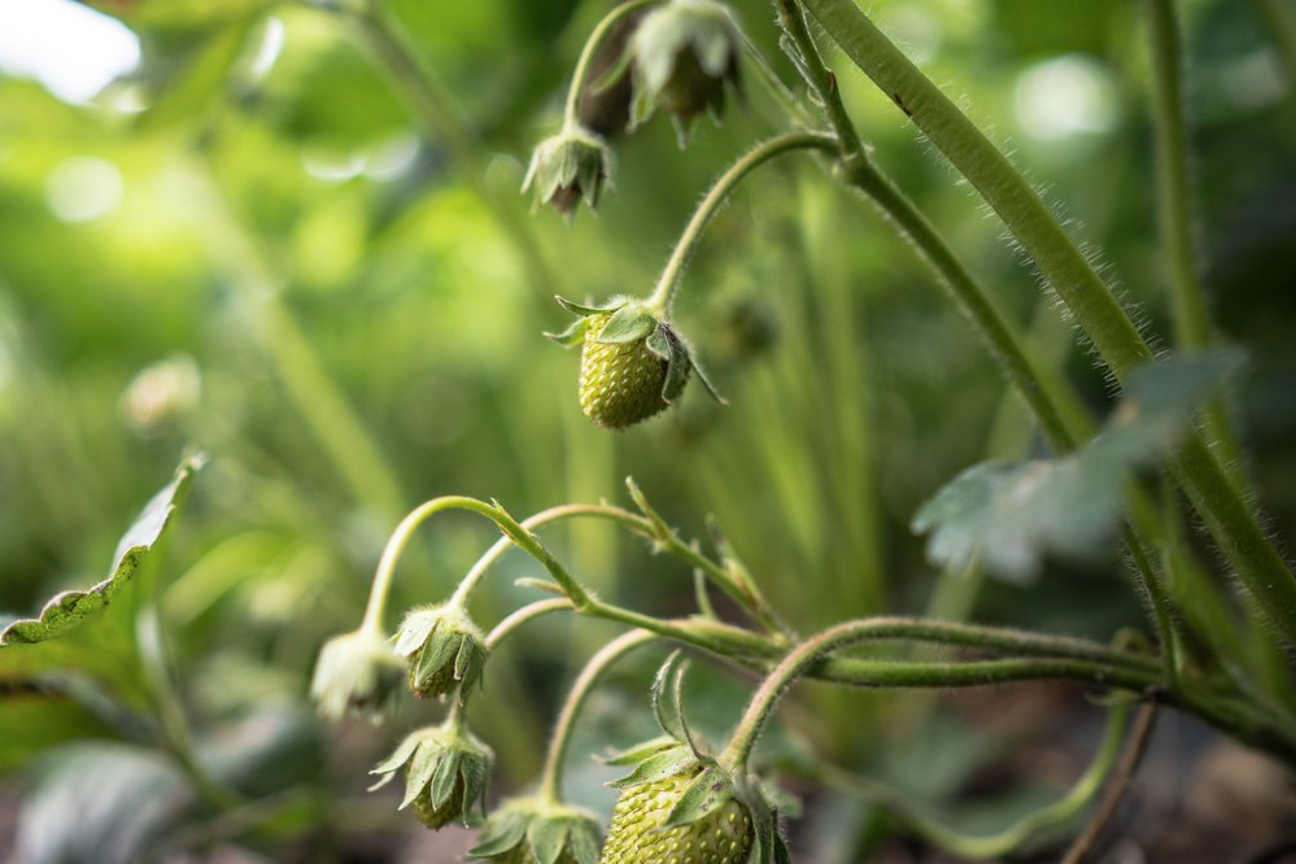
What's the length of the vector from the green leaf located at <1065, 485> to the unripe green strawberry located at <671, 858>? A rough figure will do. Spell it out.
Six centimetres.
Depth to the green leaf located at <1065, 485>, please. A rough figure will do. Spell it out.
Thirteen centimetres.
